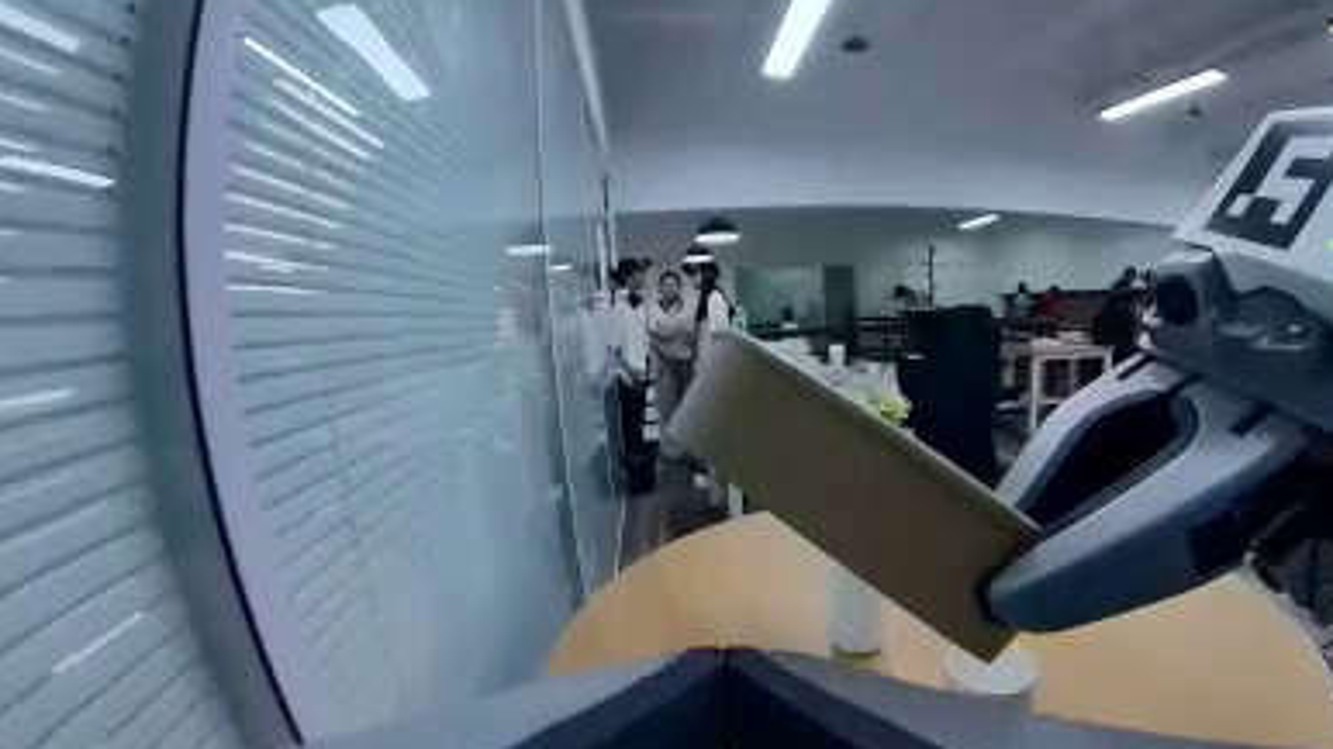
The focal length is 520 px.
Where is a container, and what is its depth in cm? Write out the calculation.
Location: (851, 491)
Opposite edges: (822, 550), (903, 430)
Span in pixels = √((903 − 822)² + (550 − 430)²) = 145 px
True span ≈ 4.7 cm
Distance = focal length × true span ÷ span in pixels = 520 × 4.7 ÷ 145 = 16.9 cm
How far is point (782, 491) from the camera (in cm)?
17.0
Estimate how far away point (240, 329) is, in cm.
29.2
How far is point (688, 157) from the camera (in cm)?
459.5
